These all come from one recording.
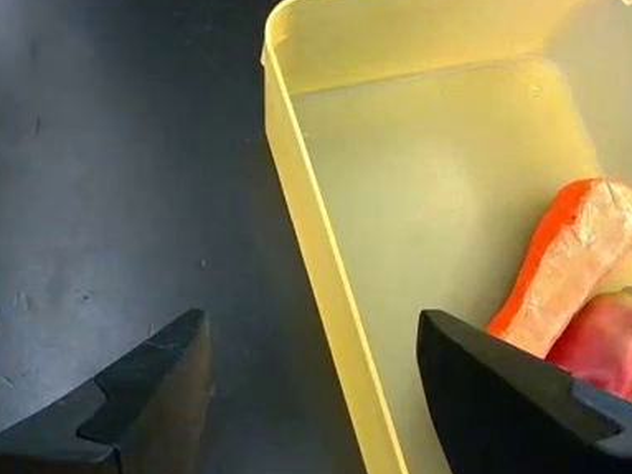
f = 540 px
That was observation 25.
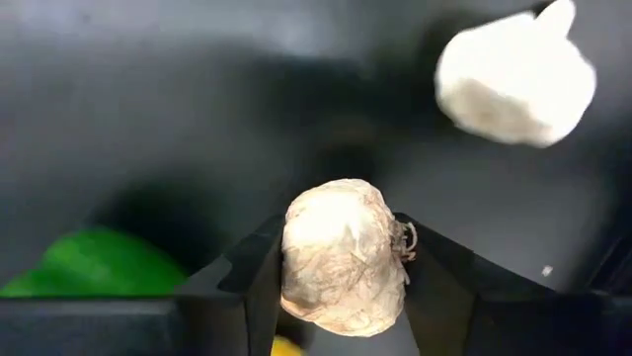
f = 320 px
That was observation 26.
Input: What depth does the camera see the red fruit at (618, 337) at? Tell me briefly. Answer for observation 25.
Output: About 23.1 centimetres.
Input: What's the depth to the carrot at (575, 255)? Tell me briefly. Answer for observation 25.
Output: I'd estimate 23.9 centimetres.
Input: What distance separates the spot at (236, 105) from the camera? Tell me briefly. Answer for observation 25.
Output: Its depth is about 25.9 centimetres.
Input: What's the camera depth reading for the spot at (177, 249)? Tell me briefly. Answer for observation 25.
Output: 23.4 centimetres or so.
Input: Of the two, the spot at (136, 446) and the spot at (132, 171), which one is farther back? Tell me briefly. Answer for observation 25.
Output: Probably the spot at (132, 171).
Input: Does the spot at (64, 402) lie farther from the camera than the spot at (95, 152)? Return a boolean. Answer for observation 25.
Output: false
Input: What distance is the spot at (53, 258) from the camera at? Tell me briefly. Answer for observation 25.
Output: Looks like 22.1 centimetres.
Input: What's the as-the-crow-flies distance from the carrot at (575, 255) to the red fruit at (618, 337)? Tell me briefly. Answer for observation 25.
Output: That's roughly 3.8 centimetres.
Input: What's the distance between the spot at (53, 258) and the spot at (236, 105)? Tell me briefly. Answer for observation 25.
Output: I get 11.0 centimetres.
